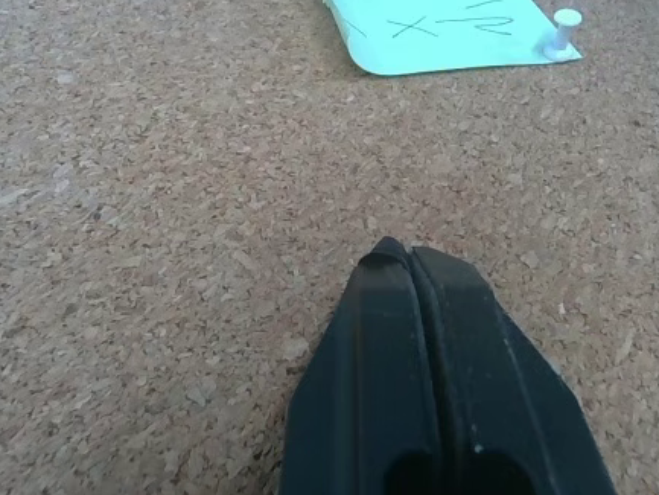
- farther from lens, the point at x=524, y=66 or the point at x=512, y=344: point at x=524, y=66
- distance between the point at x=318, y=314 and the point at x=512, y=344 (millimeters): 37
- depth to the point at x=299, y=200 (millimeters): 117
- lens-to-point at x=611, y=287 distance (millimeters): 110
